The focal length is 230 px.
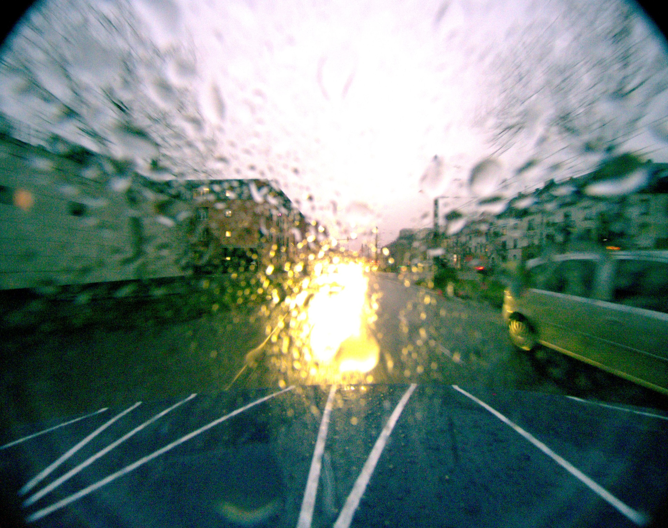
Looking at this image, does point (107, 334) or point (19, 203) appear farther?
point (19, 203)

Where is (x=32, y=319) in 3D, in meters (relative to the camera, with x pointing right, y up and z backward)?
(-8.02, -1.39, -6.20)

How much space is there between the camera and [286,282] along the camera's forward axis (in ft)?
54.3

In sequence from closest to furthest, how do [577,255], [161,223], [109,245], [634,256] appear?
[109,245]
[161,223]
[634,256]
[577,255]

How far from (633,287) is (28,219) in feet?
52.6

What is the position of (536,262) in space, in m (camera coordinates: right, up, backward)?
(40.20, 0.88, -46.91)

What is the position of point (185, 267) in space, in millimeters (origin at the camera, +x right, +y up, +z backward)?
(-11083, -92, -17405)

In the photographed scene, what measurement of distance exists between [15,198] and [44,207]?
800 millimetres

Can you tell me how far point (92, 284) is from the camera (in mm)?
11004

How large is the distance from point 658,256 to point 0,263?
6215 cm

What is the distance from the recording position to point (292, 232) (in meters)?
52.1

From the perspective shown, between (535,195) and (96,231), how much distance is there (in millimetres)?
71934

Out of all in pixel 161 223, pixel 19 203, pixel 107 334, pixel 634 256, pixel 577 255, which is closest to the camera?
pixel 107 334

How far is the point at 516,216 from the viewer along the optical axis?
51858 millimetres

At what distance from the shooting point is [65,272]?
9.96 meters

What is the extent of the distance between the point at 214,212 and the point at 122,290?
26450mm

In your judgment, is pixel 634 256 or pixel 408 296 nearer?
pixel 408 296

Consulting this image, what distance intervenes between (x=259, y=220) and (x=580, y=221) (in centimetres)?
5160

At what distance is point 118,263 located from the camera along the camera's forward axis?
12.3 metres

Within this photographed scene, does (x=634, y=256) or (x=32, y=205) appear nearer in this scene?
(x=32, y=205)

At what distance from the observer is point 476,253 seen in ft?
227

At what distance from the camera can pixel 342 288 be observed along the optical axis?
15.2 metres

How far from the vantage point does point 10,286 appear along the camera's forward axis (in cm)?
832
